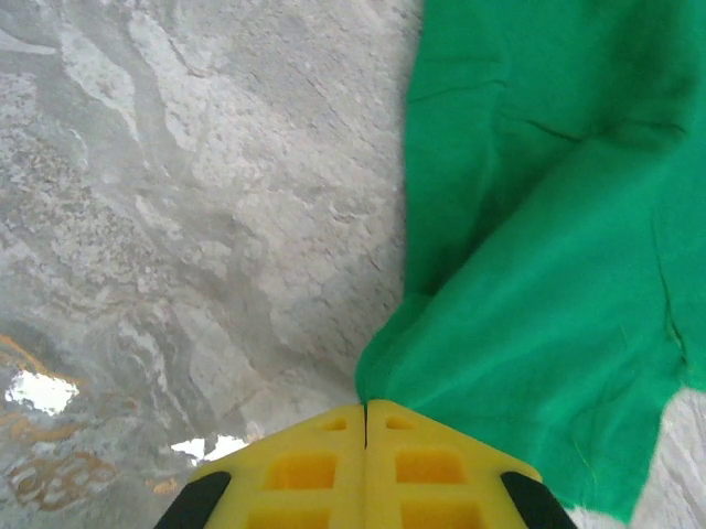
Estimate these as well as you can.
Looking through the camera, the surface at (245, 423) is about 0.135 metres away.
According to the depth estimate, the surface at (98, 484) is 0.123 metres from the camera.
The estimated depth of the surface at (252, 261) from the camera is 0.134 metres.
